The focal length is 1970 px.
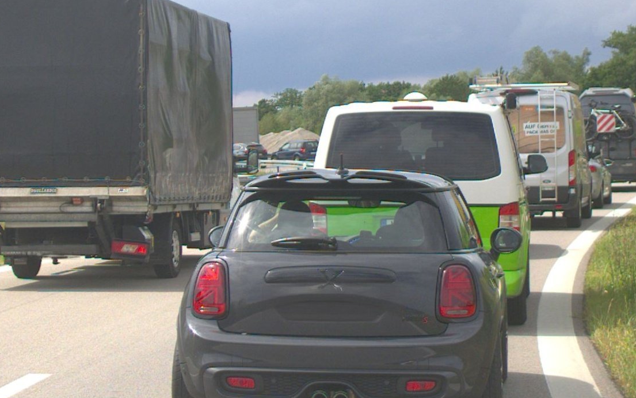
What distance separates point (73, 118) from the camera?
20965mm

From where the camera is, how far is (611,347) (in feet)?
50.7

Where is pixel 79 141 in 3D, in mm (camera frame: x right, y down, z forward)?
(-2539, -612, 20927)

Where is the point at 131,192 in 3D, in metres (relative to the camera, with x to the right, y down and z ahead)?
(-1.97, -0.07, 20.85)

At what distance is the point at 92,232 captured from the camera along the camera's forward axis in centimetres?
2236

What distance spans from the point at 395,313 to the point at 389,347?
17cm

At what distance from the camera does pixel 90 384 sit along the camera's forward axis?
1297cm

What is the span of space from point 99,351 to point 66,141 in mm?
6266

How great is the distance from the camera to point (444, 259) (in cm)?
995

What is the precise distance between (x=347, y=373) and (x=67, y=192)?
11516 millimetres

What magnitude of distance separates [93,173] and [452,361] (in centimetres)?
1156

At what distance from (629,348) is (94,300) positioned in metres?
7.02

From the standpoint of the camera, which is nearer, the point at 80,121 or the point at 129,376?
the point at 129,376

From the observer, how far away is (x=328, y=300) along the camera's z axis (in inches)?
395

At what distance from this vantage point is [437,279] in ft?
32.6

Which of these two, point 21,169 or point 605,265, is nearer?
point 21,169

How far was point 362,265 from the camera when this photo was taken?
9.94m

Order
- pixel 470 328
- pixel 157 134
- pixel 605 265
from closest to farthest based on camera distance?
pixel 470 328, pixel 157 134, pixel 605 265

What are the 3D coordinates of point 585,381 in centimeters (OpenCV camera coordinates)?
(179, 121, 1331)

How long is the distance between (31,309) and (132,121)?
2675 millimetres

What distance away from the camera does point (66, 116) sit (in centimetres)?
2100

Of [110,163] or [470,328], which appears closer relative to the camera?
[470,328]

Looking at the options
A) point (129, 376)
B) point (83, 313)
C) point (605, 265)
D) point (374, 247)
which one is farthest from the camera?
point (605, 265)
